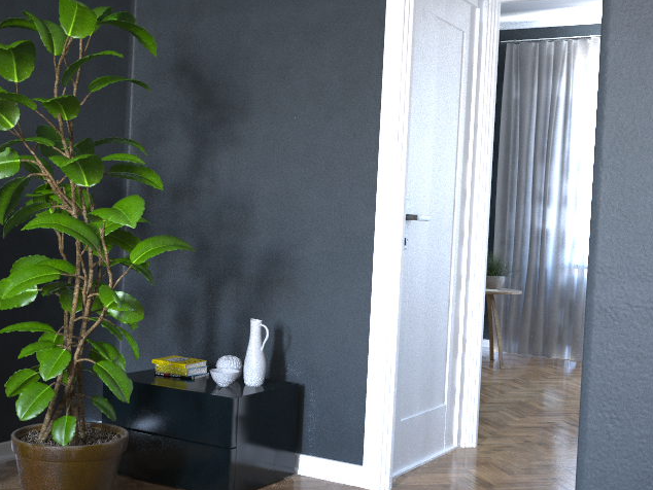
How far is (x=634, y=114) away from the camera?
207 centimetres

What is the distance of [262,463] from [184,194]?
1.31 metres

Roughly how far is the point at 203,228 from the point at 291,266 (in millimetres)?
502

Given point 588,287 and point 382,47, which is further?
point 382,47

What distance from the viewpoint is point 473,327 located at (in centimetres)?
444

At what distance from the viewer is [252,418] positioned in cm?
350

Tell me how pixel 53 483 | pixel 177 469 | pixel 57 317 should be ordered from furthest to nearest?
pixel 57 317 > pixel 177 469 > pixel 53 483

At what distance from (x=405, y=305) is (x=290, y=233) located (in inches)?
22.6

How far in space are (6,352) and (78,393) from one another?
89 cm

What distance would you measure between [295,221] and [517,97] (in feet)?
15.8

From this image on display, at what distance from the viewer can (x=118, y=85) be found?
4290 mm

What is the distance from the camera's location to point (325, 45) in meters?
3.81

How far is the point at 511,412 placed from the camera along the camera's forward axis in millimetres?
5391

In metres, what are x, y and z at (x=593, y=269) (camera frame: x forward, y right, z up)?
(2.11, 0.62, -0.06)

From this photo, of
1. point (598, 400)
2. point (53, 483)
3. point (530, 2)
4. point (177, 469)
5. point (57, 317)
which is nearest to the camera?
point (598, 400)

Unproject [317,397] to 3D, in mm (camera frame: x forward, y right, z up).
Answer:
(3816, -36, -640)

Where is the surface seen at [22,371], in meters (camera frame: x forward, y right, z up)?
(3.06, -1.02, -0.42)

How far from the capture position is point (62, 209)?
3277 millimetres

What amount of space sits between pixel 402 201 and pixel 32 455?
5.42 feet

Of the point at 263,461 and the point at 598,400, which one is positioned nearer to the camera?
the point at 598,400

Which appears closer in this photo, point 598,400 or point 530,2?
point 598,400

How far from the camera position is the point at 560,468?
411cm

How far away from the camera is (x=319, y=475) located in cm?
377
